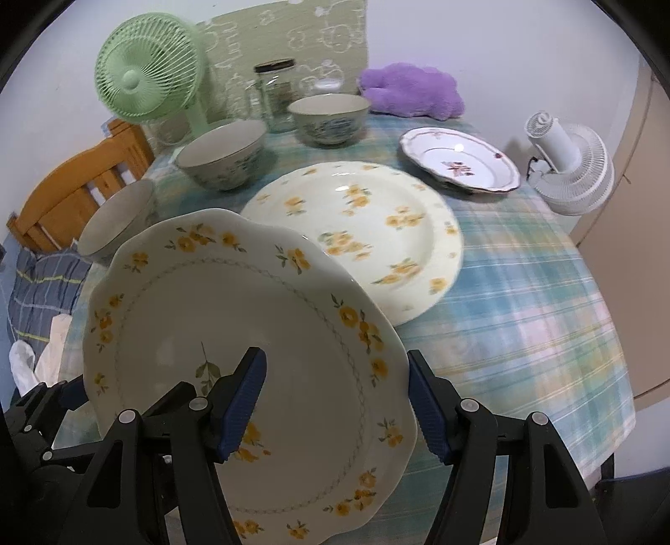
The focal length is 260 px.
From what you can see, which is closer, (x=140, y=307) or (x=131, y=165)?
(x=140, y=307)

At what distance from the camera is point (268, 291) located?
12.9cm

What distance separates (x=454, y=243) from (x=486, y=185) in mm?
170

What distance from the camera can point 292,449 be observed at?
12.6 centimetres

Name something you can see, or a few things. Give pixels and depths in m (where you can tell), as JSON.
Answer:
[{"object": "jar", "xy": [276, 90], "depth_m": 0.338}, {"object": "purple toy", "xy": [411, 90], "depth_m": 0.384}, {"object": "round flowered plate", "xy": [369, 234], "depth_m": 0.245}, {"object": "green fan", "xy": [146, 71]}, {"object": "white plate", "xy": [458, 161], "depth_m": 0.322}]

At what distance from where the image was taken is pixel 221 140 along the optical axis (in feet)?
1.01

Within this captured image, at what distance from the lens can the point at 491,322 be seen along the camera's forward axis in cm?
19.4

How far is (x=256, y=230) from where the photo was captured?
0.365 feet

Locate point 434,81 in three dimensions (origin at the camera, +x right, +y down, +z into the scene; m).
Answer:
(0.206, -0.417, 0.370)

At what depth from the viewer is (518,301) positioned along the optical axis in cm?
20.2

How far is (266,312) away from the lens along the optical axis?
0.13 meters

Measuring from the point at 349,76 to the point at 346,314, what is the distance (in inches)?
22.35

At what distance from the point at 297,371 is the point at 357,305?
5.1 centimetres

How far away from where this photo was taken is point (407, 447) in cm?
9.7

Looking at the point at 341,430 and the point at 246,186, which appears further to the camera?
the point at 246,186

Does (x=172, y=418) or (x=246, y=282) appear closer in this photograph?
(x=172, y=418)

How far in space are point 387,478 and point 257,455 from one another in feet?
0.26

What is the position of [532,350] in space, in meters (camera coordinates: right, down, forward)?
(0.178, 0.056, 0.175)
